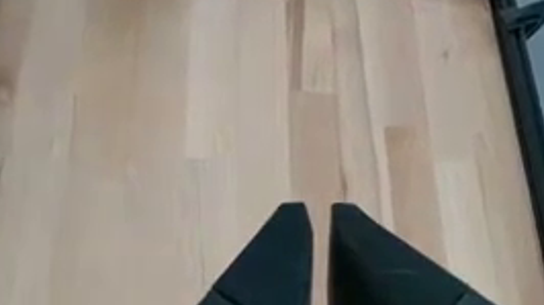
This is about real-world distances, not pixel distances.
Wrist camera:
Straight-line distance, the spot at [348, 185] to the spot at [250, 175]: 9 cm.
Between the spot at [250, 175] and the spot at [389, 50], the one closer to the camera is the spot at [250, 175].
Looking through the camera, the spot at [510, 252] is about 61 cm away.
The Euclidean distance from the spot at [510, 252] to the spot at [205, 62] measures 33 cm.
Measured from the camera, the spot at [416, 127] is 64 cm away.
